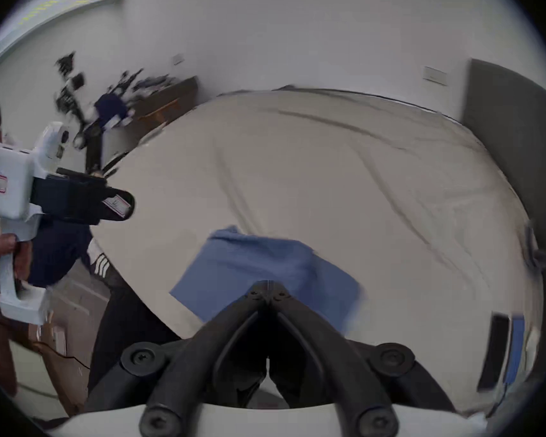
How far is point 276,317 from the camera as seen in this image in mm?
83

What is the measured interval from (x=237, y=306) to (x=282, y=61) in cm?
148.6

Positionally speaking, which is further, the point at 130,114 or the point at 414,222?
the point at 130,114

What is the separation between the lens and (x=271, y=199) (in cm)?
40.5

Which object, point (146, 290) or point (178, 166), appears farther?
point (178, 166)

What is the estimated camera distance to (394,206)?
1.126ft

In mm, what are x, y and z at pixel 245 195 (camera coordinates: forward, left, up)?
(424, 65, 54)

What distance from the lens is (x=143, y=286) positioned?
0.294m

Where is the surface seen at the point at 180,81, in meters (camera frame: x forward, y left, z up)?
(1.183, 0.834, 1.222)

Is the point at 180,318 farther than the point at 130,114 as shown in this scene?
No

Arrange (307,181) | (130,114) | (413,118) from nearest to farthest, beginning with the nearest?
(307,181)
(413,118)
(130,114)

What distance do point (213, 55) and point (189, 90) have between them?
40.3 cm

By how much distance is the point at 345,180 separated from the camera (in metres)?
0.414

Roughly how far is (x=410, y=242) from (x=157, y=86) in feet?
6.595

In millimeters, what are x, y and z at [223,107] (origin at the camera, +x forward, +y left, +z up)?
(970, 307, 689)

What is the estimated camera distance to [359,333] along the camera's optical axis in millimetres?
212

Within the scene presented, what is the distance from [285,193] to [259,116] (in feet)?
1.795

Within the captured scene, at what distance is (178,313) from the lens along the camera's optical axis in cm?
25.6

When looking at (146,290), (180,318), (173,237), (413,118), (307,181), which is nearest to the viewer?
(180,318)

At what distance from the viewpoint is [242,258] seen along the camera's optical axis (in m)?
0.304

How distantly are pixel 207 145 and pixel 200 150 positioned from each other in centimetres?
3.3

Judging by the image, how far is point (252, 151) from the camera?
553 millimetres

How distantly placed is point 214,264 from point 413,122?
39.18 inches
